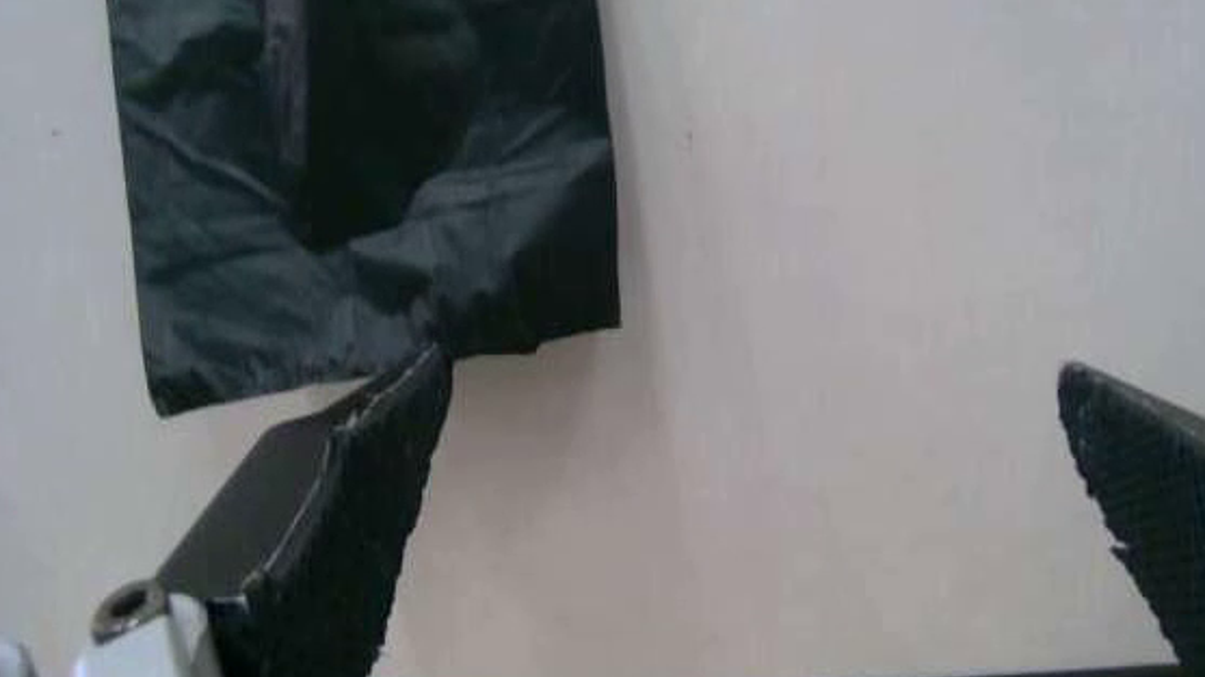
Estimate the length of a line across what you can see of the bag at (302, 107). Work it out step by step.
True size ≈ 29.1 cm
Opposite edges: (120, 127), (601, 76)
Size in pixels = √((601 − 120)² + (127 − 76)²) = 484 px
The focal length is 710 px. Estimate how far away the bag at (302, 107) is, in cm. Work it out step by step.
Depth = focal length × true size / size in pixels = 710 × 29.1 / 484 = 42.7 cm
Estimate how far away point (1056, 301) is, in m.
0.542
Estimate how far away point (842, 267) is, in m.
0.543
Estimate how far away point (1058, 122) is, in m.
0.503
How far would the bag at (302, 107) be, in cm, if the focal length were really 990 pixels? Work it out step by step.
Depth = focal length × true size / size in pixels = 990 × 29.1 / 484 = 59.5 cm
